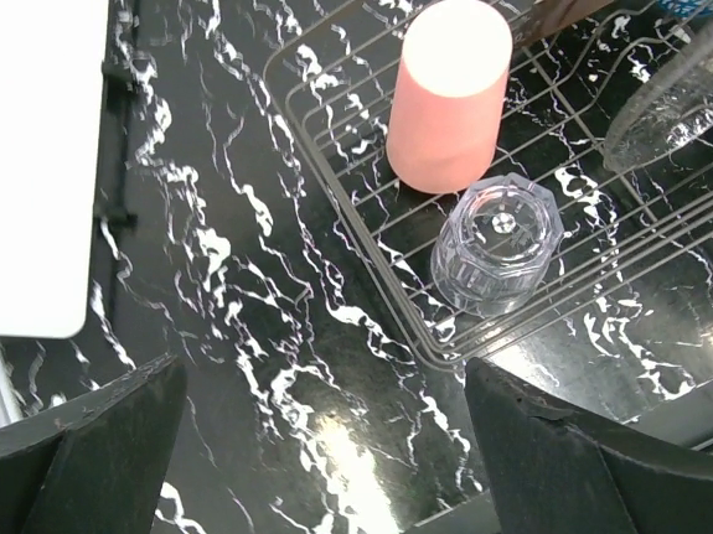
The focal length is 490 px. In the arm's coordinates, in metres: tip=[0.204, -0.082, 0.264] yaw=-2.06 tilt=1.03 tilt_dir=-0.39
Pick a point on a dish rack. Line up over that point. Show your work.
Dish rack: at (630, 222)
Spot straight below the gripper: (380, 374)
Gap right in the picture ~ 0.203 m
Gap up in the picture ~ 0.121 m
Picture right, in the arm's axes = (cos(yaw), sin(yaw)) = (cos(-2.06), sin(-2.06)) = (-0.470, -0.883)
Picture up, in the arm's axes = (-sin(yaw), cos(yaw)) = (0.883, -0.470)
Move = gap right * picture right + gap up * picture up = 0.203 * (-0.470, -0.883) + 0.121 * (0.883, -0.470) = (0.011, -0.236) m
Target = tip + move = (0.204, -0.082) + (0.011, -0.236) = (0.215, -0.318) m
Length of the move = sqrt(0.011**2 + (-0.236)**2) = 0.236 m
Already lined up (within 0.02 m)? 0.236 >= 0.02, so no
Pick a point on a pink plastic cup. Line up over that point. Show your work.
Pink plastic cup: at (445, 118)
Spot straight below the gripper: (380, 374)
Gap right in the picture ~ 0.048 m
Gap up in the picture ~ 0.148 m
Picture right, in the arm's axes = (cos(yaw), sin(yaw)) = (cos(-2.06), sin(-2.06)) = (-0.470, -0.883)
Picture up, in the arm's axes = (-sin(yaw), cos(yaw)) = (0.883, -0.470)
Move = gap right * picture right + gap up * picture up = 0.048 * (-0.470, -0.883) + 0.148 * (0.883, -0.470) = (0.108, -0.112) m
Target = tip + move = (0.204, -0.082) + (0.108, -0.112) = (0.312, -0.194) m
Length of the move = sqrt(0.108**2 + (-0.112)**2) = 0.156 m
Already lined up (within 0.02 m)? 0.156 >= 0.02, so no
